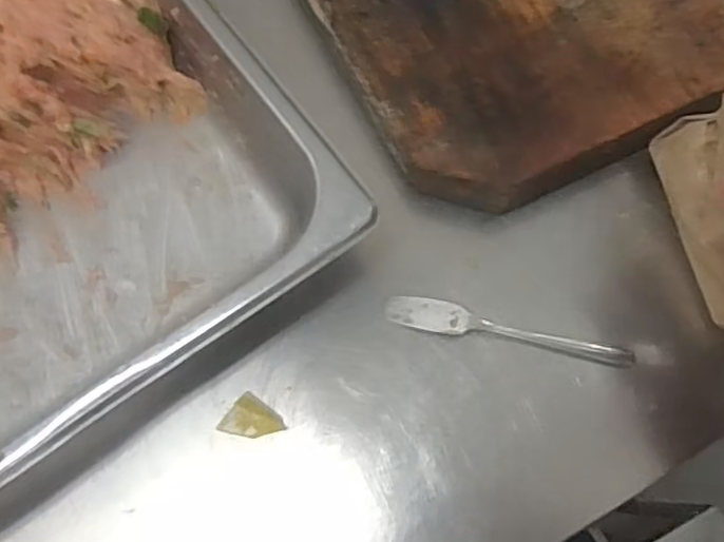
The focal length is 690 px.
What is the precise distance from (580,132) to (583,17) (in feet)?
0.26

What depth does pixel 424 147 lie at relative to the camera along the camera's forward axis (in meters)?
0.39

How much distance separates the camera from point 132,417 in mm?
403

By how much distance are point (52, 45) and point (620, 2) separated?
1.083 ft

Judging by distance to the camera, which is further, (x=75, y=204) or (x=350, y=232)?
(x=75, y=204)

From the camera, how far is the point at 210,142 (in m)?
0.42

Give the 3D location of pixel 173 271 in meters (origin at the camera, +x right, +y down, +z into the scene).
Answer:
(-0.109, 0.000, 0.398)

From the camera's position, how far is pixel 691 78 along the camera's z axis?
1.302 ft

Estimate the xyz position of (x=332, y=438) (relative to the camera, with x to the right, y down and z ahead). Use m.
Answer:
(-0.016, 0.090, 0.372)

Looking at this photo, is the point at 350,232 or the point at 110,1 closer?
the point at 350,232

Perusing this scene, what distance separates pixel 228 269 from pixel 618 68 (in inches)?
10.00

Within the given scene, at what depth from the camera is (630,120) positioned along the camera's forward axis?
38.9 centimetres

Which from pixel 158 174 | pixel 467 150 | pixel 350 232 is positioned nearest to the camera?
pixel 350 232

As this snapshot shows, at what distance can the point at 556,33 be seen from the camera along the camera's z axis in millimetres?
406

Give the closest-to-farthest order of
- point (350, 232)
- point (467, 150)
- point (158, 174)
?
1. point (350, 232)
2. point (467, 150)
3. point (158, 174)

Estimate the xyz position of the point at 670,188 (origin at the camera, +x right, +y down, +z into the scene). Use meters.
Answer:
(0.175, -0.047, 0.392)

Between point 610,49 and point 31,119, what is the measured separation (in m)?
0.34

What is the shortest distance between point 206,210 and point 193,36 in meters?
0.10

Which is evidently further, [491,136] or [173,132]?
[173,132]

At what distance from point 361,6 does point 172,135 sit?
139 millimetres

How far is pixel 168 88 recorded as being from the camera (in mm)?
420

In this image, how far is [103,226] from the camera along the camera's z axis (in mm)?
410

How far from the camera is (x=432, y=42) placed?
0.40 metres
